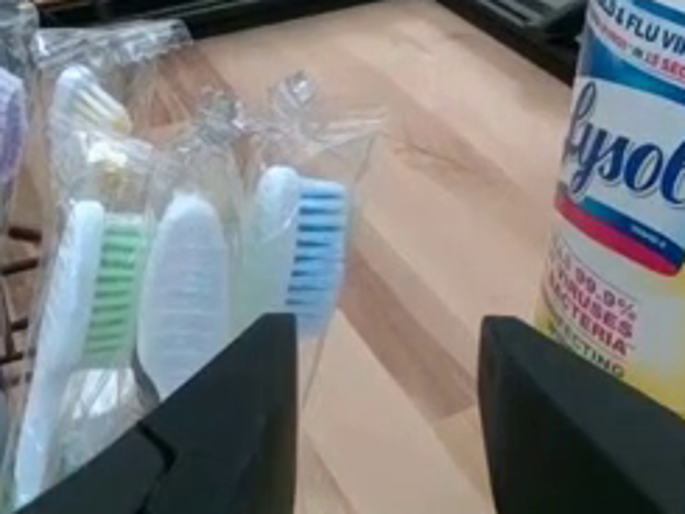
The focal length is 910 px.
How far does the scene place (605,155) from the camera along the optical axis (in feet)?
0.874

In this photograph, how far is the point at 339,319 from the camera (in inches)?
16.00

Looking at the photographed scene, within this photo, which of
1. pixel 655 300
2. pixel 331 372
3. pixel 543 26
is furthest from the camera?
pixel 543 26

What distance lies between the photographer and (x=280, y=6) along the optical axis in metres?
0.663

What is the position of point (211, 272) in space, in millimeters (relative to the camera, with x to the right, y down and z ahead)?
(-21, 2, 141)

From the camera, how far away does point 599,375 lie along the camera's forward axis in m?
0.089

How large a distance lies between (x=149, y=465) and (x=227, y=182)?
7.9 centimetres

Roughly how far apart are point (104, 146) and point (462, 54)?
1.642 ft

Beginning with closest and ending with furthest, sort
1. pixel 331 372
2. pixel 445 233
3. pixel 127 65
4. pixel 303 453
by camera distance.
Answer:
1. pixel 127 65
2. pixel 303 453
3. pixel 331 372
4. pixel 445 233

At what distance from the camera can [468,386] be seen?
0.375 m

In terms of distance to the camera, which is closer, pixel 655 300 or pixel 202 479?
pixel 202 479

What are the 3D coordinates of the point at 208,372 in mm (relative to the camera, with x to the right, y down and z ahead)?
(-13, 11, 89)

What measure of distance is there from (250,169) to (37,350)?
0.052 m

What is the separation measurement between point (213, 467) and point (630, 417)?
35 millimetres

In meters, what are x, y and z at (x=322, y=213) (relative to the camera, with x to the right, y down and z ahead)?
(-0.003, -0.007, 0.152)

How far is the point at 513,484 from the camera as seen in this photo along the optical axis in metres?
0.094

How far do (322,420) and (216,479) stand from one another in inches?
11.66

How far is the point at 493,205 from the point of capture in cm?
47.6

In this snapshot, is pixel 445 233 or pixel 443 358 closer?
pixel 443 358

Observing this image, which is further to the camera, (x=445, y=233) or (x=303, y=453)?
(x=445, y=233)

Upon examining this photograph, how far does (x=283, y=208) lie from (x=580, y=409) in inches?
3.05

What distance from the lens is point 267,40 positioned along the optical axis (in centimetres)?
63.5

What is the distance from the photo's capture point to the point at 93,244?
5.84 inches
